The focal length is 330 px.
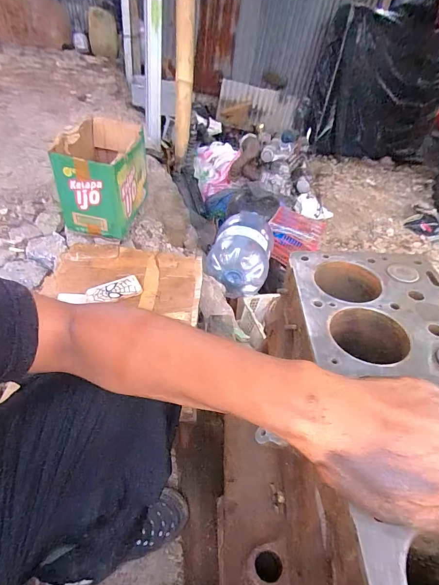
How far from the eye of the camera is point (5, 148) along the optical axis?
1.603 metres

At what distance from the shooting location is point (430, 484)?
0.181 meters

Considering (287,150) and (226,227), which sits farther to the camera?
(287,150)

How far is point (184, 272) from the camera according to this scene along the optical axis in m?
1.086

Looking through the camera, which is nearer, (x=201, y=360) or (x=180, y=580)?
(x=201, y=360)

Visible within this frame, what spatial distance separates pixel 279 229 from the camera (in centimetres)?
157.5

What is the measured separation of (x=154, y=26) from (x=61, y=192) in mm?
1094

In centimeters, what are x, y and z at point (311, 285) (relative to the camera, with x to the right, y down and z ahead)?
(10.8, -0.5, 39.3)

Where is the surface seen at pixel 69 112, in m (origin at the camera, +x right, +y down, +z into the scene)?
(-0.907, -1.061, 2.159)

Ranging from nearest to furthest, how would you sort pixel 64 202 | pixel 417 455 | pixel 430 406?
pixel 417 455 < pixel 430 406 < pixel 64 202

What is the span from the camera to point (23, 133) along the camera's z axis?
1748 mm

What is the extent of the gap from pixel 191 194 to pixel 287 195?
545 millimetres

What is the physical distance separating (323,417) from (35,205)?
139.7 centimetres

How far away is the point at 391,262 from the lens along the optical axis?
43.3 centimetres

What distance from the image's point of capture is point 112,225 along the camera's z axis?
1.182 m

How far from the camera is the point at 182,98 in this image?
1938 millimetres

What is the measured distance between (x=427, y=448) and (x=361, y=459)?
0.039 meters

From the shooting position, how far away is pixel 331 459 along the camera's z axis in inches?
7.76

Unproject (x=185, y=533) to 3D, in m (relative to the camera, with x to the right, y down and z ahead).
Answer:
(-0.065, 0.471, 0.579)

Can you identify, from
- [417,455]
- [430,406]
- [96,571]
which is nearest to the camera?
[417,455]

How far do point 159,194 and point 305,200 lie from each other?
1.203 meters

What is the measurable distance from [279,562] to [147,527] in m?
0.309

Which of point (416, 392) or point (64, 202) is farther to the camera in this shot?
point (64, 202)
